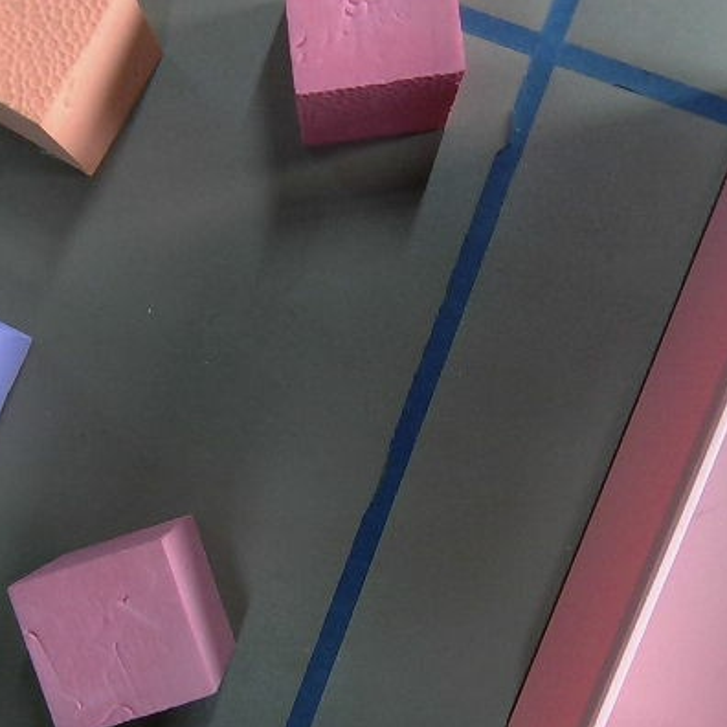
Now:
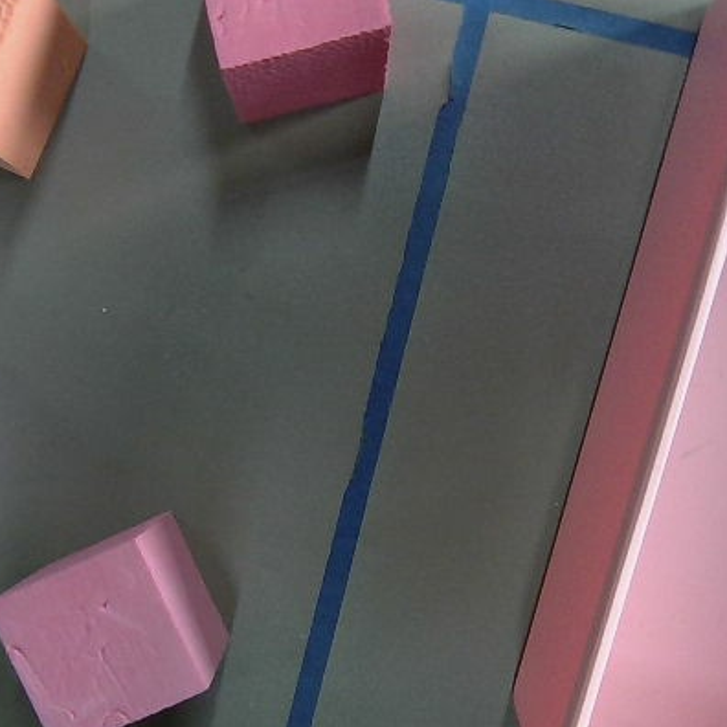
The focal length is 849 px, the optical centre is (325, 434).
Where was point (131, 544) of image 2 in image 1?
[156, 543]
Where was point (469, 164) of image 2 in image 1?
[519, 209]
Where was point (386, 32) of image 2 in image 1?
[458, 76]
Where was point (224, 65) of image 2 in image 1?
[300, 90]
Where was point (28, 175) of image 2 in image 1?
[91, 173]
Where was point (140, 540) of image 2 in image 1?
[165, 540]
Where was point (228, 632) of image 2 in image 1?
[235, 639]
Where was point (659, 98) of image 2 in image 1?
[710, 166]
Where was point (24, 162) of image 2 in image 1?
[89, 160]
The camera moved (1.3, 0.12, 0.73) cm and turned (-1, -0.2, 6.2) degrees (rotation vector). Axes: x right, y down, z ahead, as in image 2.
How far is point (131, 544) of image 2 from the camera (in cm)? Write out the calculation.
Same point in image 1: (156, 543)
Lens distortion: small
With the camera's turn undone = (156, 543) rotated by (1, 0.2, -6.2) degrees = (171, 545)
Disparity in x = 171 - 131 = 40 px
Pixels from centre = 171 - 325 = -154 px
Depth = (focal length * move right - pixels from centre * move ahead) / disparity = (849 * 1.3 - (-154) * 0.73) / 40 = (1103.7 - (-112.42)) / 40 = 1216.12 / 40 = 30.4 cm
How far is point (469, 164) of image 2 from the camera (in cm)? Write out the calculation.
Same point in image 1: (519, 209)
Lens distortion: small
With the camera's turn undone = (519, 209) rotated by (1, 0.2, -6.2) degrees = (497, 173)
Disparity in x = 497 - 469 = 28 px
Pixels from centre = 497 - 325 = 172 px
Depth = (focal length * move right - pixels from centre * move ahead) / disparity = (849 * 1.3 - 172 * 0.73) / 28 = (1103.7 - 125.56) / 28 = 978.14 / 28 = 34.9 cm
